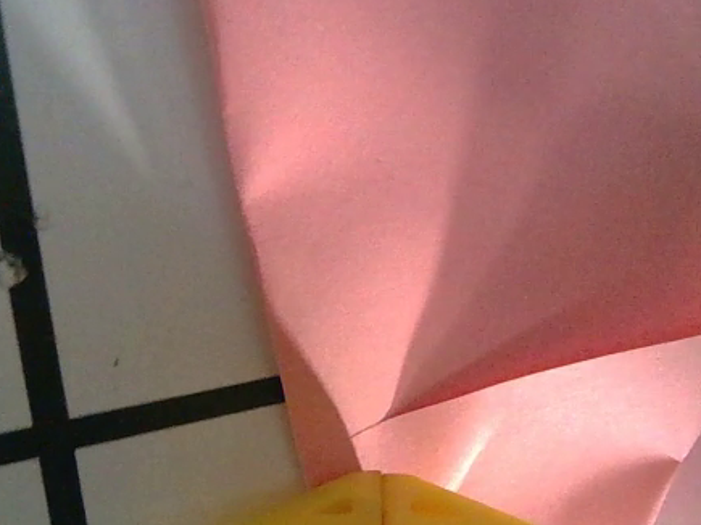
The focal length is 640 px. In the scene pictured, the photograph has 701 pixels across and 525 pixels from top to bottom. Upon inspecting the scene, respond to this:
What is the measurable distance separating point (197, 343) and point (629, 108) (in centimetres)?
7.9

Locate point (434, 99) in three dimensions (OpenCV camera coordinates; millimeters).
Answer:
(12, -23, 91)

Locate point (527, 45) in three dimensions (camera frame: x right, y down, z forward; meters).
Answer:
(0.027, -0.033, 0.096)

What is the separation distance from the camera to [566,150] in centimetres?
10.2

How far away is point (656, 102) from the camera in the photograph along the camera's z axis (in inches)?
4.25

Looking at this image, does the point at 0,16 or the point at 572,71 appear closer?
the point at 0,16

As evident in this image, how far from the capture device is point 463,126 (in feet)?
0.31

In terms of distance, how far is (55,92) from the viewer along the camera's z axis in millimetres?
73

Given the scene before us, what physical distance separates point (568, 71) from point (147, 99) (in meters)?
0.06

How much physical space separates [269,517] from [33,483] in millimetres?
29

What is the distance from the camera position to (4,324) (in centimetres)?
7.3

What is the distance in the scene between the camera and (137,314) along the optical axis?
3.11 inches

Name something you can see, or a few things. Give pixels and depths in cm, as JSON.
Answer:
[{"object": "paper", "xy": [498, 174], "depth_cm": 9.7}]

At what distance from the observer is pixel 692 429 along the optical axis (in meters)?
0.12

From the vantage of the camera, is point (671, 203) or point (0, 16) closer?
point (0, 16)

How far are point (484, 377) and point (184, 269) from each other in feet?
0.16

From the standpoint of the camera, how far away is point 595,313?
10.7 centimetres

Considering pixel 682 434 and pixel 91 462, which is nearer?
pixel 91 462
